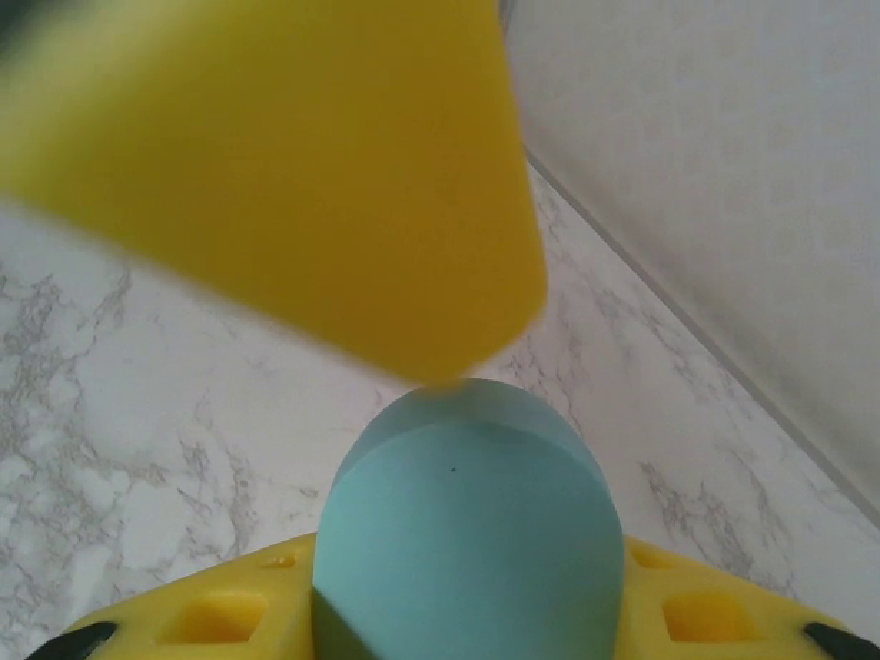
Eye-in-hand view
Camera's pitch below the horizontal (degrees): 47 degrees
